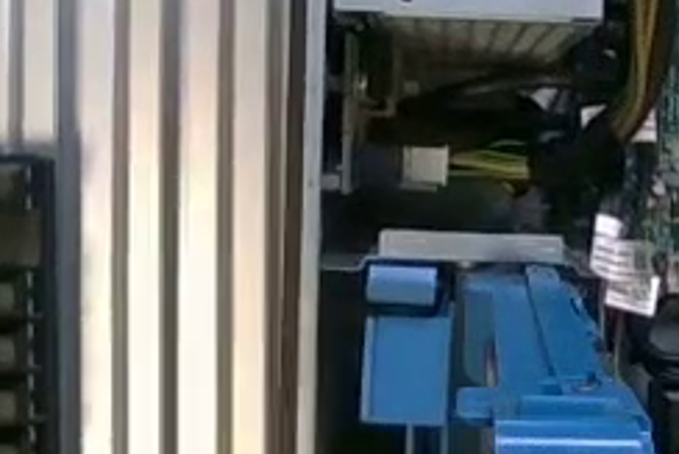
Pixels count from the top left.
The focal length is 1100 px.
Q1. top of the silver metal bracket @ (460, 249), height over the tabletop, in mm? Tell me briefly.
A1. It reaches 167 mm.

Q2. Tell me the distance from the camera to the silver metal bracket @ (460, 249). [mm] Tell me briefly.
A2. Roughly 265 mm from the viewpoint.

